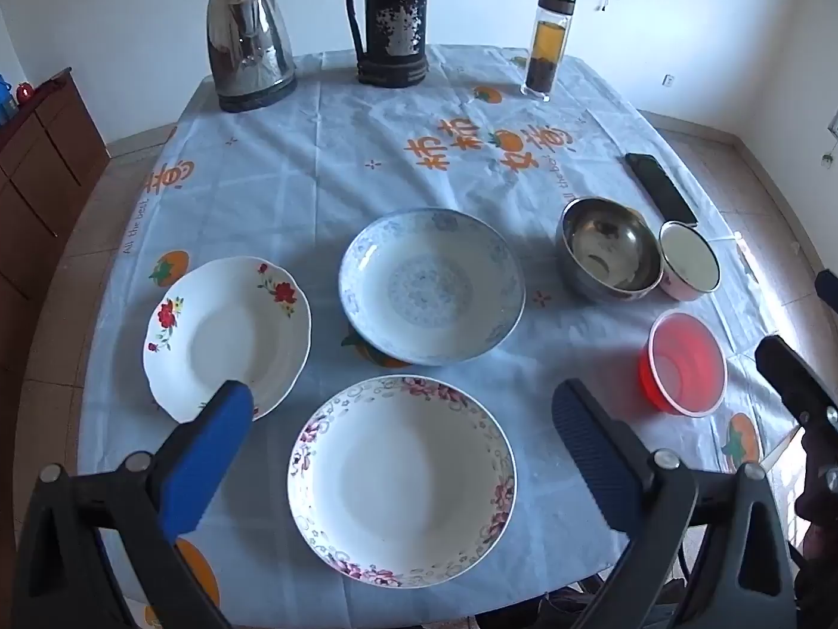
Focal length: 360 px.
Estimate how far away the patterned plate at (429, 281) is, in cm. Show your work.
True size ≈ 17.4 cm
Edge pixels: (341, 300), (521, 272)
Apparent size = √((521 - 341)² + (300 - 272)²) = 182 px
Depth = focal length · true size / apparent size = 360 · 17.4 / 182 = 34.4 cm
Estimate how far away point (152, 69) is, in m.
1.445
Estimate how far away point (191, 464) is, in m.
0.069
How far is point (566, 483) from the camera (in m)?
0.257
